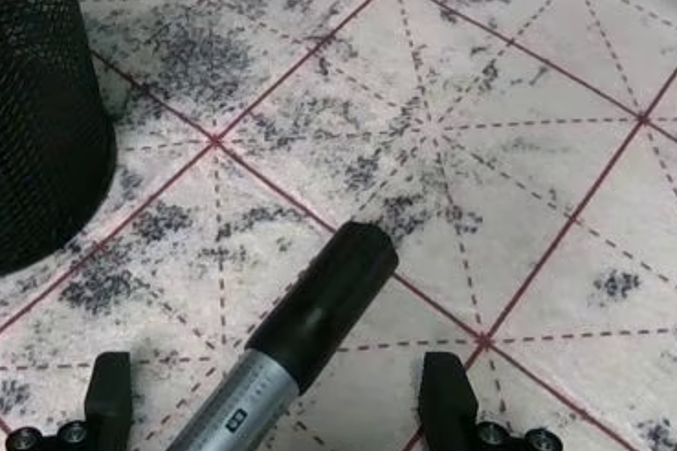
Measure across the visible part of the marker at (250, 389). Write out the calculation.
True size: about 1.6 cm
Edge pixels: (230, 372), (282, 415)
Apparent size = sqrt((282 - 230)^2 + (415 - 372)^2) = 67 px
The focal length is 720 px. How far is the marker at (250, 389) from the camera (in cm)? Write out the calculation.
Distance = focal length * true size / apparent size = 720 * 1.6 / 67 = 17.2 cm
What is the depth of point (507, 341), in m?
0.196
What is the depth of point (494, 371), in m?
0.192
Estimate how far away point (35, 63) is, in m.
0.171
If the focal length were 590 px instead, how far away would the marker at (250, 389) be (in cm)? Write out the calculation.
Distance = focal length * true size / apparent size = 590 * 1.6 / 67 = 14.1 cm
